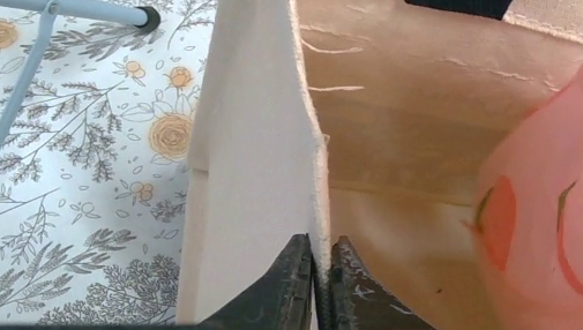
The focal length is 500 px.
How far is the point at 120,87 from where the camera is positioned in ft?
1.358

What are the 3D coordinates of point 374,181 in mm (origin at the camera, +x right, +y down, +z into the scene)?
(60, 12, 352)

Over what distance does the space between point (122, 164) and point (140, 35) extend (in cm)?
12.1

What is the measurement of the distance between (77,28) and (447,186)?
1.068 ft

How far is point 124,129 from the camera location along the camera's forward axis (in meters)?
0.400

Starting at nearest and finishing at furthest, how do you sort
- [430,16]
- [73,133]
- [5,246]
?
[430,16]
[5,246]
[73,133]

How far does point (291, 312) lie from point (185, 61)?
1.239ft

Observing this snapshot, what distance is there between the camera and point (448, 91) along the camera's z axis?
0.270 m

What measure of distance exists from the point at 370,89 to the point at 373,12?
5.0 centimetres

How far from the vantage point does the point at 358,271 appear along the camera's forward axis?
10.9cm

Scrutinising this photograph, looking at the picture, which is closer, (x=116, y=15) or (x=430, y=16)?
(x=430, y=16)

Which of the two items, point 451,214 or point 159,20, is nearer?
point 451,214

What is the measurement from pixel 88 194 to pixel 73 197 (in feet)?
0.034

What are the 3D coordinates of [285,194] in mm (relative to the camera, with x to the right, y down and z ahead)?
(-1, 9, 149)

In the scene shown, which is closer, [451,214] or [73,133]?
[451,214]

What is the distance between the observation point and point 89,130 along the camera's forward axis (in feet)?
1.291

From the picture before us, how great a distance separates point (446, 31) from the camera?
0.237m

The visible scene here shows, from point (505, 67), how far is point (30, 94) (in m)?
0.342

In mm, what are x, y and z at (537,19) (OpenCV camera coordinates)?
(115, -68, 225)

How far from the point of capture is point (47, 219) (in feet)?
1.185

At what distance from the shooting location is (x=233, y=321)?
0.081 meters

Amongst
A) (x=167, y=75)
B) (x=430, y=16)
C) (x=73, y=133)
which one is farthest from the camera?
(x=167, y=75)

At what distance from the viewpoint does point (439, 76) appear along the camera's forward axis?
0.853ft
